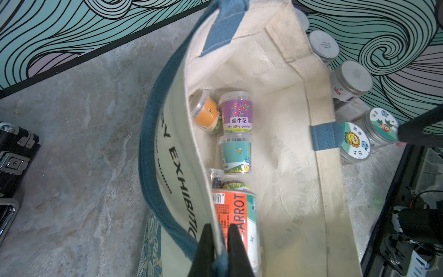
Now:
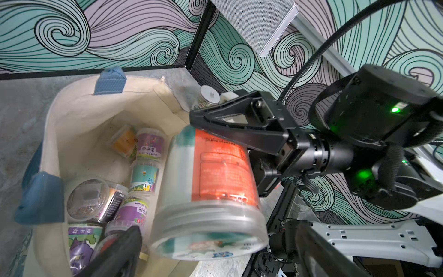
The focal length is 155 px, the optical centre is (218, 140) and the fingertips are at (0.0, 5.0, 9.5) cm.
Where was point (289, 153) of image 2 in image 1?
out of view
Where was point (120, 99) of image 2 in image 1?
[221, 55]
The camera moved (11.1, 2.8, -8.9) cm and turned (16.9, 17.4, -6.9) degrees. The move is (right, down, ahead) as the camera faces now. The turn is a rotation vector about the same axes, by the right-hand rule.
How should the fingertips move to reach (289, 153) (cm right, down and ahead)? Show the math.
Match in image 1: out of view, so can't triangulate
Depth by eye ≈ 14.5 cm
Right of the camera = (x − centre x) × depth / focal length = (289 − 218) × 14.5 / 155 = 6.6 cm
Down from the camera = (y − centre y) × depth / focal length = (153 − 140) × 14.5 / 155 = 1.2 cm
From the fingertips = (right, down, depth) − fingertips = (6.6, 1.2, 14.5) − (0.0, 5.0, 9.5) = (6.6, -3.8, 5.0) cm
Would the fingertips close on that exact spot? no
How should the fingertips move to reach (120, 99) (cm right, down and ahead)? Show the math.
Match in image 1: (221, 55)
Lens distortion: small
Corrected for the turn = (221, 55) rotated by (-16.9, -17.4, 6.9) degrees = (182, 104)
Disparity in x = 182 − 120 = 62 px
Pixels from centre = 182 − 218 = -36 px
Depth = (focal length × move right − pixels from centre × move ahead) / disparity = (155 × 11.1 − (-36) × (-8.9)) / 62 = (1720.5 − 320.4) / 62 = 1400.1 / 62 = 22.6 cm
Right of the camera ≈ -14.4 cm
Down from the camera ≈ -5.7 cm
From the fingertips = (right, down, depth) − fingertips = (-14.4, -5.7, 22.6) − (0.0, 5.0, 9.5) = (-14.4, -10.7, 13.1) cm
Would the fingertips close on that exact spot? no
